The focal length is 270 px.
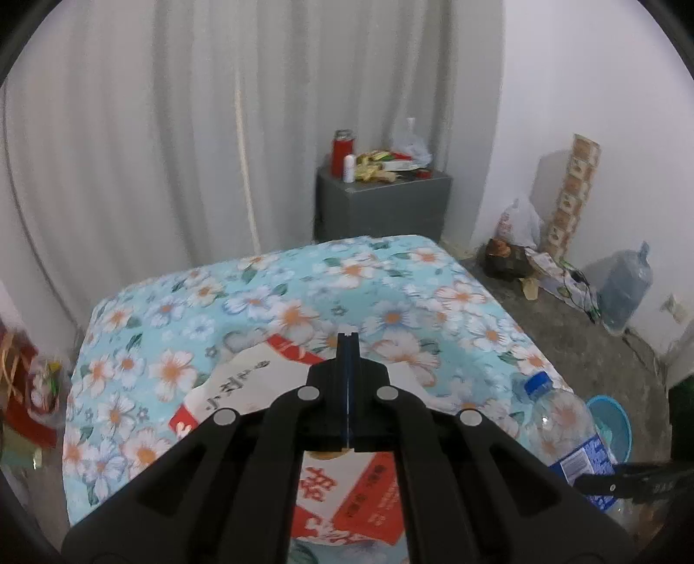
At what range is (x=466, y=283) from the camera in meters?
0.39

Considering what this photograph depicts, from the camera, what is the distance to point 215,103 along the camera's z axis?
69.1cm

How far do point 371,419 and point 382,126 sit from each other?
1.36 metres

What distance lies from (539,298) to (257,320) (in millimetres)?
1303

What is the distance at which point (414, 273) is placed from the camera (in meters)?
0.41

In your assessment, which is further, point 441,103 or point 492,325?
point 441,103

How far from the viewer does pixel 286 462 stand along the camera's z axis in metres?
0.05

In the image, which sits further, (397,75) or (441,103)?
(441,103)

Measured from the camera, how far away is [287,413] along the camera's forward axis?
0.07 m

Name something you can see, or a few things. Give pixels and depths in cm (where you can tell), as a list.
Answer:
- red flask [343,152]: 98.0 cm
- large water jug [625,286]
- red-and-white snack bag [243,391]: 20.4 cm
- floral tablecloth [260,304]: 33.1 cm
- turquoise basket [612,425]
- grey cabinet [382,204]: 99.3 cm

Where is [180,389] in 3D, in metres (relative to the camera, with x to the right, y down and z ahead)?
(-0.178, 0.121, 0.224)

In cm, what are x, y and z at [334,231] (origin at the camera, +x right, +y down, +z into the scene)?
(-5.5, -18.6, 109.7)

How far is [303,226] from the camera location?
1165 mm

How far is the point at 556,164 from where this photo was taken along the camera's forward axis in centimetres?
114.4

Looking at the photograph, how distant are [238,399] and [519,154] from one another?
153.9 centimetres

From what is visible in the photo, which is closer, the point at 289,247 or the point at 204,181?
the point at 204,181

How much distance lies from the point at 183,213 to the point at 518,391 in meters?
1.17

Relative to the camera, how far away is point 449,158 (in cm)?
124.3
